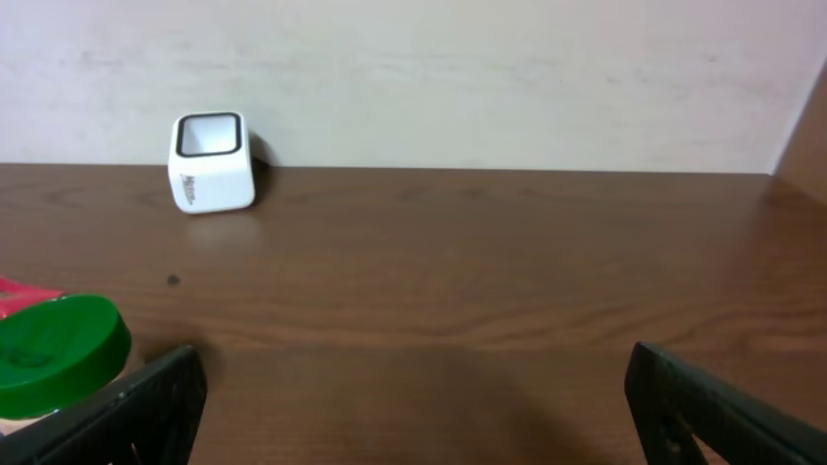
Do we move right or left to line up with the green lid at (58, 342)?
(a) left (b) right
(a) left
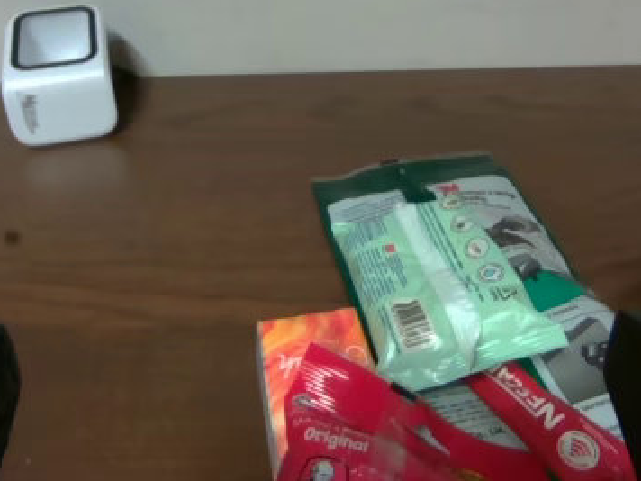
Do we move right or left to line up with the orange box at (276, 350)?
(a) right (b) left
(b) left
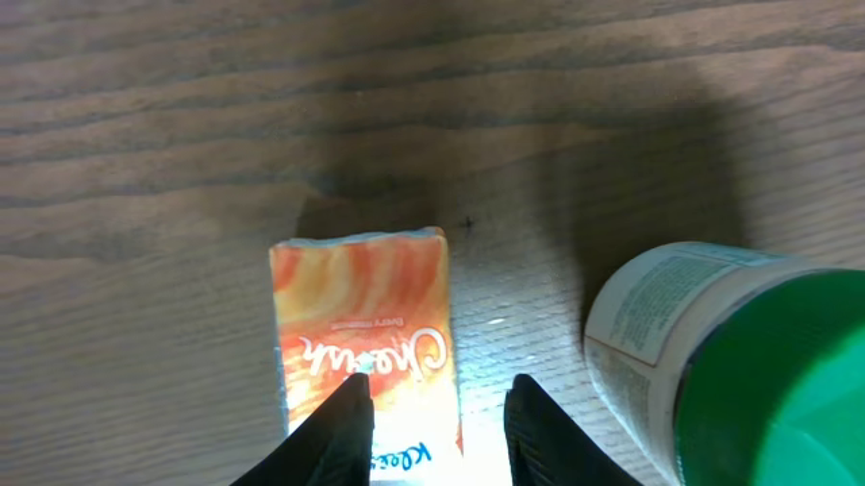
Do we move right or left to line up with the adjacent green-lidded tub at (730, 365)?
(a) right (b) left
(a) right
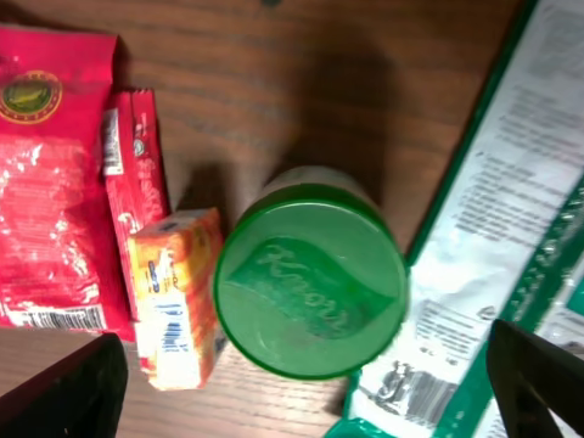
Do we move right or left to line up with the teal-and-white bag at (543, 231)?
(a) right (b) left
(a) right
